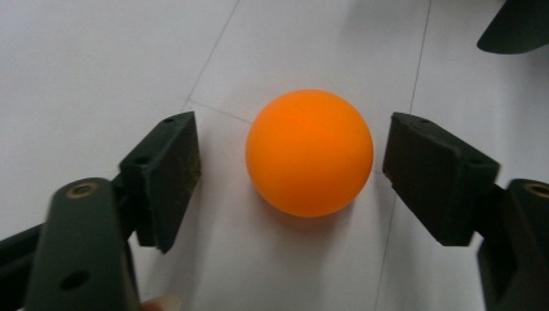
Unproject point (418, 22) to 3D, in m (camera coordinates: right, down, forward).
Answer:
(0.077, -0.071, 0.149)

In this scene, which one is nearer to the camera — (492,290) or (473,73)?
(492,290)

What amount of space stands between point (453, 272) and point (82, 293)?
0.400 ft

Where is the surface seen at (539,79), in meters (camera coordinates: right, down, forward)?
(0.141, -0.040, 0.148)

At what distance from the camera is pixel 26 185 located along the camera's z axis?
9.4cm

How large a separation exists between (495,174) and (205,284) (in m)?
0.089

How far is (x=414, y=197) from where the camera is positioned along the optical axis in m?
0.086

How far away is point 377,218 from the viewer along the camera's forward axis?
11.1cm

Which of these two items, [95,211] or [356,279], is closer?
[95,211]

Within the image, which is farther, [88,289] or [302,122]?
[302,122]

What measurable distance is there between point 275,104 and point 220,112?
3.7cm

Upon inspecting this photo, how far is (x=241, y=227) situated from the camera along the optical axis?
101 millimetres

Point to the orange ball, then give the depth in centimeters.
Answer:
[310, 153], 7.4 centimeters

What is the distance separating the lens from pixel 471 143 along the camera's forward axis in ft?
0.423

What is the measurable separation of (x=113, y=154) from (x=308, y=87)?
3.27 inches

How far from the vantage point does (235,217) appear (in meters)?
0.102

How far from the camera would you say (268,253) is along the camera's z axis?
10.0cm

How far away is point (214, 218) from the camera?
0.331 ft
